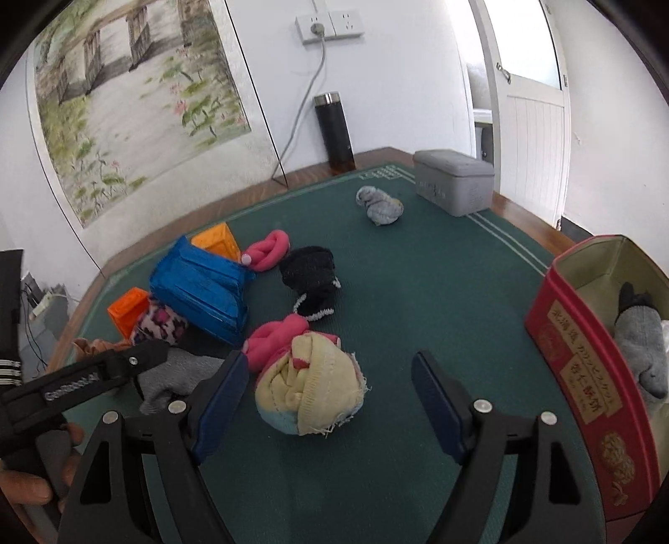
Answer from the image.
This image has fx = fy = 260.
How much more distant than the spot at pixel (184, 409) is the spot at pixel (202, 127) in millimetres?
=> 453 mm
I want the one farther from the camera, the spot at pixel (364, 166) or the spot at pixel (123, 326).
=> the spot at pixel (364, 166)
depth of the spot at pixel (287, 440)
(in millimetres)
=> 151 mm
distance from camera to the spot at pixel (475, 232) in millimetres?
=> 271 mm
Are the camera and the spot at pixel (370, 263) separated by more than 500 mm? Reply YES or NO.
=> NO
